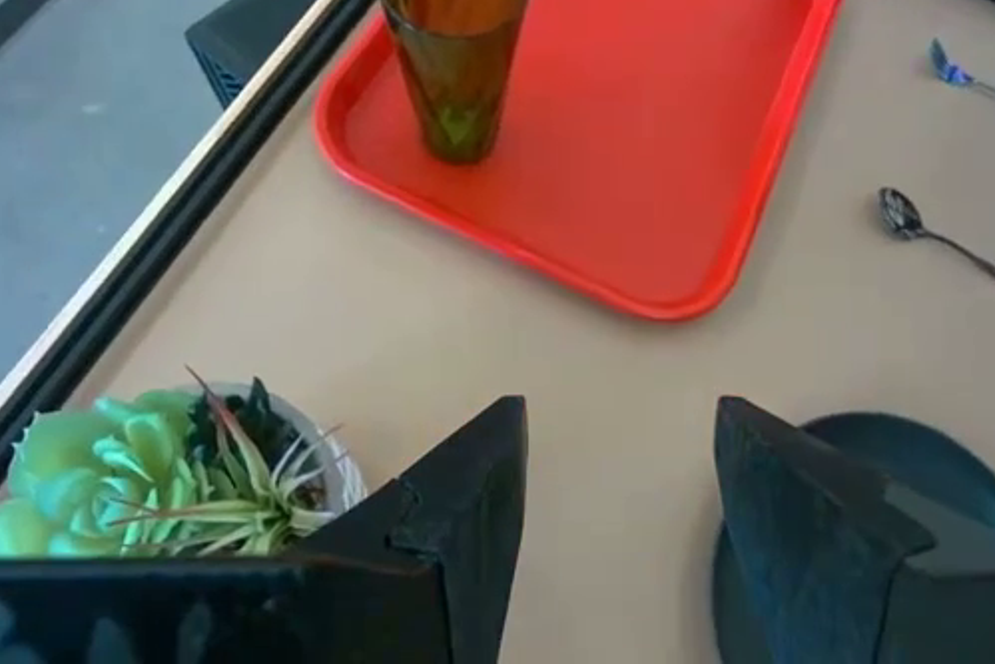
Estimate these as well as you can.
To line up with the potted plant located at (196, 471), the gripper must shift left.
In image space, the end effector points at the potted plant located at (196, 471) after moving down.
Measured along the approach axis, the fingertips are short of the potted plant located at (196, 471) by 13.8 centimeters.
